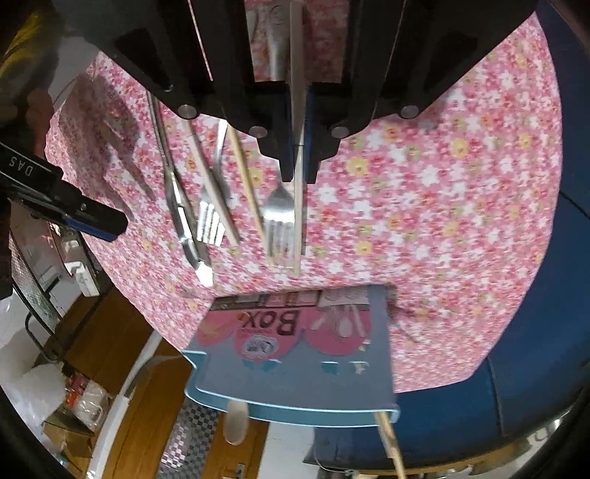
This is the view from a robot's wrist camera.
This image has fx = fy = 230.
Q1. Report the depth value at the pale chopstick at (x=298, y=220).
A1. ~0.149 m

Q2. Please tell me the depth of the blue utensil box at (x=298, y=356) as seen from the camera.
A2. ~0.145 m

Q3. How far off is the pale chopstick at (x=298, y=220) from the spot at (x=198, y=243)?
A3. ~0.096 m

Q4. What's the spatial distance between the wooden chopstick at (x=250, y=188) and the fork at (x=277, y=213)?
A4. ~0.026 m

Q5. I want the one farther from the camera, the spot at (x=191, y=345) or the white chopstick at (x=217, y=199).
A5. the spot at (x=191, y=345)

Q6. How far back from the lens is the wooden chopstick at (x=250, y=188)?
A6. ~0.150 m

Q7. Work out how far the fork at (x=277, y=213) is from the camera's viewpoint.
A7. ~0.154 m

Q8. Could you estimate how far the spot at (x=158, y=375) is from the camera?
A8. ~1.056 m

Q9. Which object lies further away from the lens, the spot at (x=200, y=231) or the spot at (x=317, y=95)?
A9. the spot at (x=200, y=231)

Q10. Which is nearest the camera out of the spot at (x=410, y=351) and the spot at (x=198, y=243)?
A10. the spot at (x=198, y=243)

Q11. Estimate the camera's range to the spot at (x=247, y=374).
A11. ~0.139 m

